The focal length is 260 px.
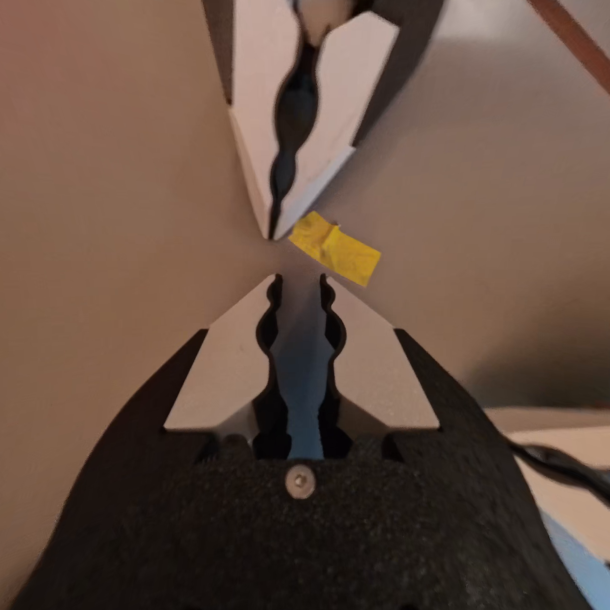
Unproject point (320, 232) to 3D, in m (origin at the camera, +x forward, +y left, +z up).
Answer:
(0.164, -0.010, 0.047)

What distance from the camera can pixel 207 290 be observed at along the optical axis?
157 millimetres

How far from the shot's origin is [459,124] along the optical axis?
0.177 meters

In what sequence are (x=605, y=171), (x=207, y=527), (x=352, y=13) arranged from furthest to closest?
(x=605, y=171) > (x=352, y=13) > (x=207, y=527)

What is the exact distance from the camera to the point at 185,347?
0.087 meters

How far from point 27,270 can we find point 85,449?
0.109 metres

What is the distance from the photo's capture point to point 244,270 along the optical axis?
15.9 cm

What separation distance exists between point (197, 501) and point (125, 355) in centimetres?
13.4

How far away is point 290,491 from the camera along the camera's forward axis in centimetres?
4.9

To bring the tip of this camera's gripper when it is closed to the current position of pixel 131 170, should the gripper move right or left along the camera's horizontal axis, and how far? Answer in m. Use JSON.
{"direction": "left", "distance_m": 0.108}

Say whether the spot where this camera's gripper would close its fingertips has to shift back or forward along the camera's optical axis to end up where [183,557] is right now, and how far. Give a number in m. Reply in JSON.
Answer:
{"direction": "back", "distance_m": 0.112}

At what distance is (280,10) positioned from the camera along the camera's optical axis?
96 millimetres

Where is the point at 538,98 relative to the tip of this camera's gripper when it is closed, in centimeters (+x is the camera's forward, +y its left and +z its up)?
(3.0, -16.7, 13.1)

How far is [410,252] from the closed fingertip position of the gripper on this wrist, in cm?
7.3

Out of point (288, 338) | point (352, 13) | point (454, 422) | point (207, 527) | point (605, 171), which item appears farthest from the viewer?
point (605, 171)

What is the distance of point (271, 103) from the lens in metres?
0.112

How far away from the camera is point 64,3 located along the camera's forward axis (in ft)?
0.549

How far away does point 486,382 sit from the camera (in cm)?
16.1

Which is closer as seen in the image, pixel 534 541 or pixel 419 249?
pixel 534 541

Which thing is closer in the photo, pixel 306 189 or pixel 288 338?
pixel 306 189

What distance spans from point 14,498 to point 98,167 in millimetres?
194

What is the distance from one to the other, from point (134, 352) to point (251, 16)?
16.8cm

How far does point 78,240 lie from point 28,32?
0.464 ft

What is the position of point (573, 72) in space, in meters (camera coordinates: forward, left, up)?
(0.185, -0.194, 0.168)

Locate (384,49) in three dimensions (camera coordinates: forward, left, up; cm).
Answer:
(10.0, -3.1, 9.9)

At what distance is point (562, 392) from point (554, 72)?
0.736 ft

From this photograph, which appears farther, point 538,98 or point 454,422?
point 538,98
